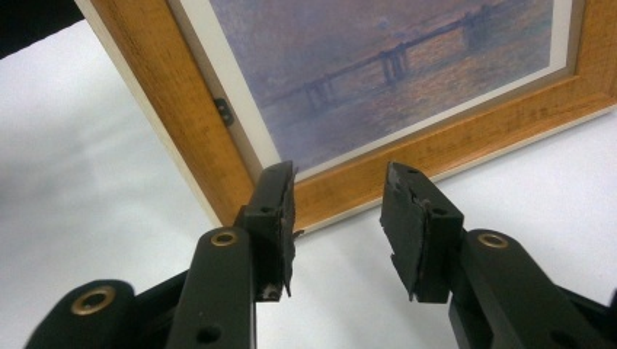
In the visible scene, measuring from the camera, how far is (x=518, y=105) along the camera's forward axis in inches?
7.20

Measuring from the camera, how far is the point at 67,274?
0.206 meters

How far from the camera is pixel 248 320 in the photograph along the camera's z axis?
0.161 ft

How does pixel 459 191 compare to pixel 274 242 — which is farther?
pixel 459 191

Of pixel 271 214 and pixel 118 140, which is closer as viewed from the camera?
pixel 271 214

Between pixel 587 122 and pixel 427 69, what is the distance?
0.124 metres

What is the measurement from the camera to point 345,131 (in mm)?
170

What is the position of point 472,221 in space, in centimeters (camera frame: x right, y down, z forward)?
(9.3, 2.7, 17.8)

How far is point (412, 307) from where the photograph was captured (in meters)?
0.159

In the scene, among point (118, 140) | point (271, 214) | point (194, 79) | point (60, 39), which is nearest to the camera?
point (271, 214)

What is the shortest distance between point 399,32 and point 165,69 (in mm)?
108

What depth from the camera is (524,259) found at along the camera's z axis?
61mm

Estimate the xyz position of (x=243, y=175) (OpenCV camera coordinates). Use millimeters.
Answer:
(-34, 1, 167)

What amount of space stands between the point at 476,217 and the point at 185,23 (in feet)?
0.581

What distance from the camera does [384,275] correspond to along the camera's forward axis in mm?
171

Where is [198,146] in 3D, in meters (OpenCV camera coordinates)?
(-0.052, -0.013, 0.152)

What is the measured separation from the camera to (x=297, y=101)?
0.157 metres

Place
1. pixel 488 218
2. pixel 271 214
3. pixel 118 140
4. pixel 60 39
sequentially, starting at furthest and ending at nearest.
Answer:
pixel 60 39 > pixel 118 140 > pixel 488 218 > pixel 271 214

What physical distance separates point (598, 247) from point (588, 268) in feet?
0.043

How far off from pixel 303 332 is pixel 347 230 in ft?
0.199

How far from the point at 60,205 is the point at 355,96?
23.9 cm

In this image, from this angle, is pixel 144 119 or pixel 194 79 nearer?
pixel 194 79

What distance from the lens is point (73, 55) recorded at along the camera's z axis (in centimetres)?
37.4
